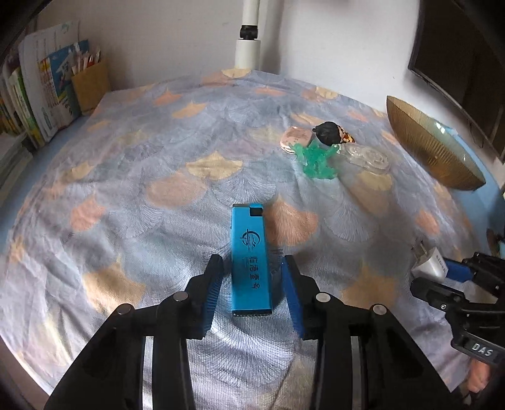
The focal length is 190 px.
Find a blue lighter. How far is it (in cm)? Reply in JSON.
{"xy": [251, 299], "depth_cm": 10.4}
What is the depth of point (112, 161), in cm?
18.5
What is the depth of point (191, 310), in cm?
7.2
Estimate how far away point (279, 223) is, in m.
0.149
